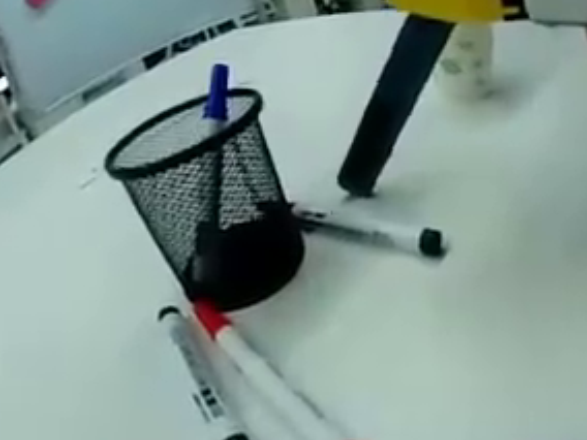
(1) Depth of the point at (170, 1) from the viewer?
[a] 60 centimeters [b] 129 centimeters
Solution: [b]
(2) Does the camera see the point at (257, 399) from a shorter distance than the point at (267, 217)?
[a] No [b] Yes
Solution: [b]
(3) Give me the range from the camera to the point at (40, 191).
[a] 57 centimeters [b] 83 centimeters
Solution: [a]
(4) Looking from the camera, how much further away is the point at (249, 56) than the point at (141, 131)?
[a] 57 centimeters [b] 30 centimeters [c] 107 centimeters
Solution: [a]
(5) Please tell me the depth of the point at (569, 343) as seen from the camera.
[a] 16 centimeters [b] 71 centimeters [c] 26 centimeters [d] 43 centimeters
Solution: [a]
